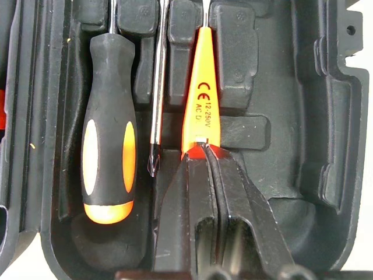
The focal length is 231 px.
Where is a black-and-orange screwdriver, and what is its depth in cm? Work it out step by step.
Location: (108, 151)
Endpoints: (86, 111), (134, 112)
Apparent size = √((134 - 86)² + (112 - 111)²) = 48 px
Actual size ≈ 2.0 cm
Depth = focal length · actual size / apparent size = 231 · 2.0 / 48 = 9.6 cm
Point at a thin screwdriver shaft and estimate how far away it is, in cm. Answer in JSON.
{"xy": [156, 111], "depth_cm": 10.3}
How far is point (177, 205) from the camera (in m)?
0.06
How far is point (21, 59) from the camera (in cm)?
8.8
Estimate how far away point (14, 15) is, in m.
0.09
